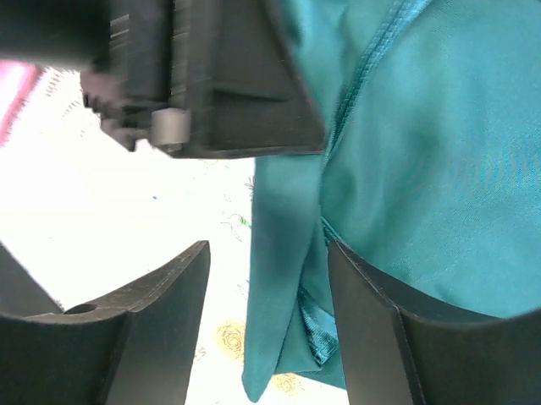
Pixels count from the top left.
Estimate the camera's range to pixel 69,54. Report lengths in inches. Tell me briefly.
It's 3.6 inches away.
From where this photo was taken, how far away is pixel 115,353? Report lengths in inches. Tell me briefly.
I'd say 2.4 inches.
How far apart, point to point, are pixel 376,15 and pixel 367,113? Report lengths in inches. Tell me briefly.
My estimate is 1.7 inches.
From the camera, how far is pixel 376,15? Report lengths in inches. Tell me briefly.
Estimated at 6.0 inches.
